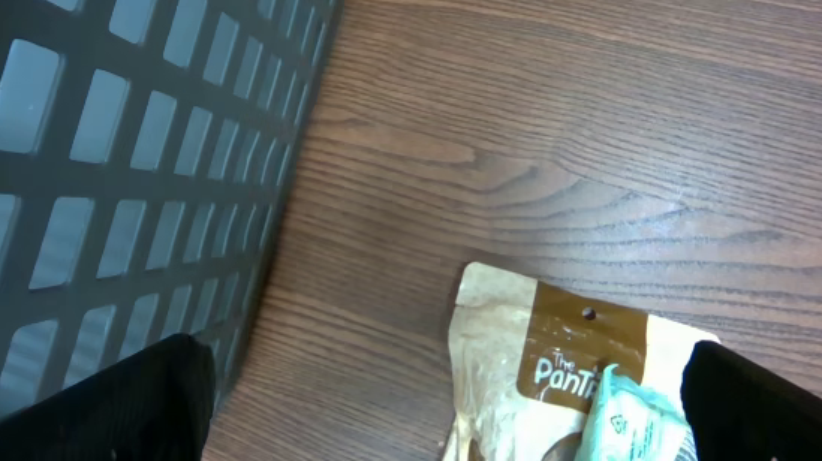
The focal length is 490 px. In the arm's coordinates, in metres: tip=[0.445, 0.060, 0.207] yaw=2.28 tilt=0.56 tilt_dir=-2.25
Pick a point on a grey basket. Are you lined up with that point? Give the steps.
Grey basket: pixel (148, 27)
Where the gripper would land: (478, 279)
Error right in the picture ≈ -0.090 m
Error up in the picture ≈ 0.087 m
Picture right, in the arm's axes = (cos(yaw), sin(yaw)) = (cos(2.28), sin(2.28)) = (-0.651, 0.759)
Picture up, in the arm's axes = (-sin(yaw), cos(yaw)) = (-0.759, -0.651)
Move = error right · picture right + error up · picture up = -0.090 · (-0.651, 0.759) + 0.087 · (-0.759, -0.651) = (-0.007, -0.125) m
Goal = tip + move = (0.445, 0.060) + (-0.007, -0.125) = (0.438, -0.065) m
Length of the move = √((-0.007)² + (-0.125)²) = 0.125 m
Lined up (within 0.02 m)? 0.125 ≥ 0.02, so no
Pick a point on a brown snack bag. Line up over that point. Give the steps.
Brown snack bag: pixel (538, 336)
Where the gripper would land: (478, 279)
Error right in the picture ≈ 0.034 m
Error up in the picture ≈ -0.029 m
Picture right, in the arm's axes = (cos(yaw), sin(yaw)) = (cos(2.28), sin(2.28)) = (-0.651, 0.759)
Picture up, in the arm's axes = (-sin(yaw), cos(yaw)) = (-0.759, -0.651)
Move = error right · picture right + error up · picture up = 0.034 · (-0.651, 0.759) + (-0.029) · (-0.759, -0.651) = (0.000, 0.045) m
Goal = tip + move = (0.445, 0.060) + (0.000, 0.045) = (0.445, 0.105) m
Length of the move = √(0.000² + 0.045²) = 0.045 m
Already lined up (within 0.02 m)? 0.045 ≥ 0.02, so no
